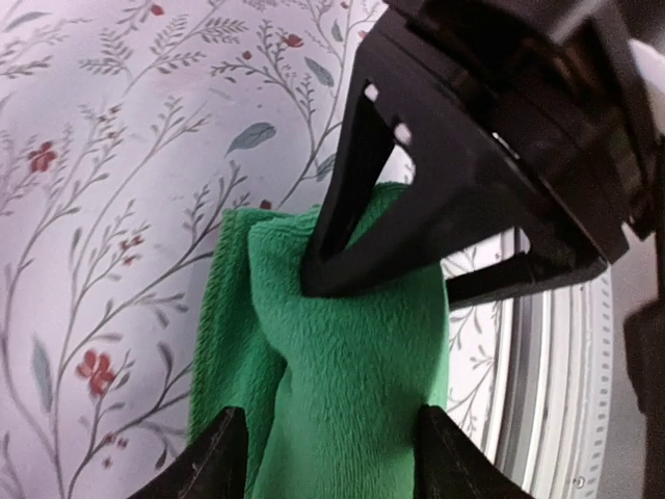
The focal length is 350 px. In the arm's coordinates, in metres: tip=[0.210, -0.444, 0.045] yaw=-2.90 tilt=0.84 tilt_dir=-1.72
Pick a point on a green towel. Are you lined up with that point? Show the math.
Green towel: pixel (330, 378)
Spot straight below the gripper: (330, 423)
Gap right in the image ≈ -0.004 m
Gap up in the image ≈ 0.014 m
Image right, in the arm's axes = (cos(yaw), sin(yaw)) = (cos(-2.90), sin(-2.90)) = (-0.971, -0.239)
Image up, in the arm's axes = (-sin(yaw), cos(yaw)) = (0.239, -0.971)
Move = gap right * image right + gap up * image up = -0.004 * (-0.971, -0.239) + 0.014 * (0.239, -0.971) = (0.007, -0.013) m
Goal = tip + move = (0.210, -0.444) + (0.007, -0.013) = (0.217, -0.457) m
Distance to move = sqrt(0.007^2 + (-0.013)^2) = 0.015 m
Lined up (within 0.02 m)? 0.015 < 0.02, so yes
